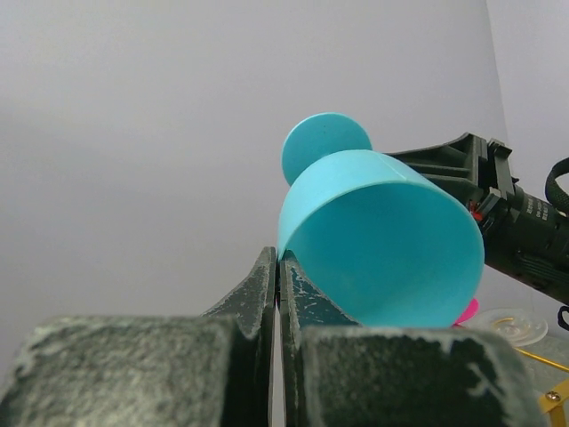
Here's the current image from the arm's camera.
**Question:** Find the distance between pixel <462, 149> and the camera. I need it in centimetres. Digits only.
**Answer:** 25.9

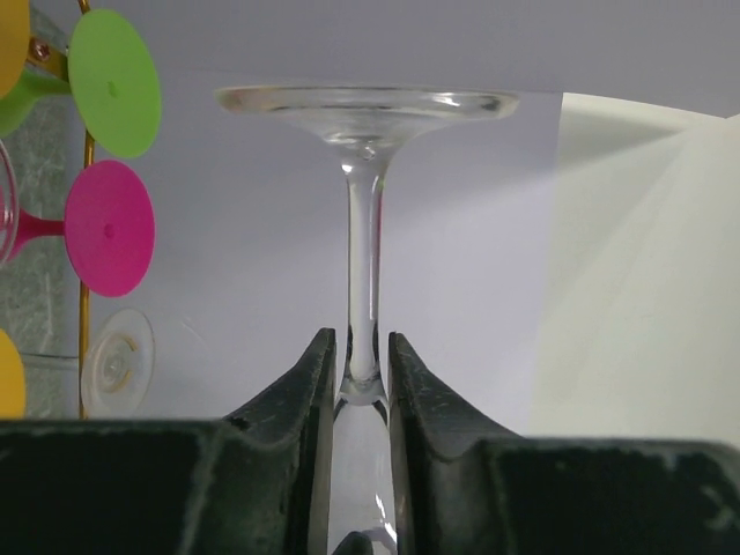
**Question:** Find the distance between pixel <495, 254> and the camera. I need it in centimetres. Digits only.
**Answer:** 90.3

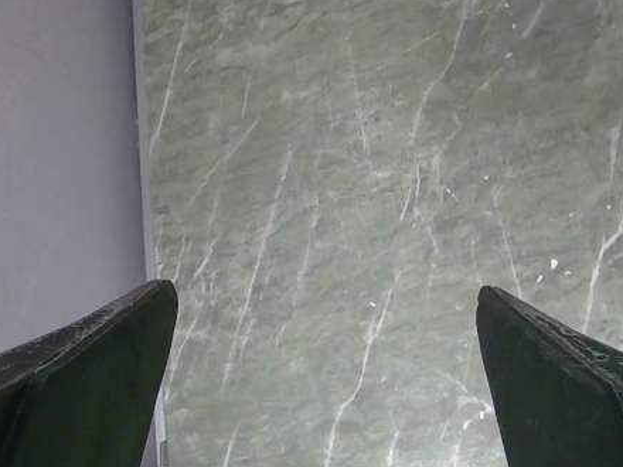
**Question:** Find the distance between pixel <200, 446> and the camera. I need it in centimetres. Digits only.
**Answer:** 45.1

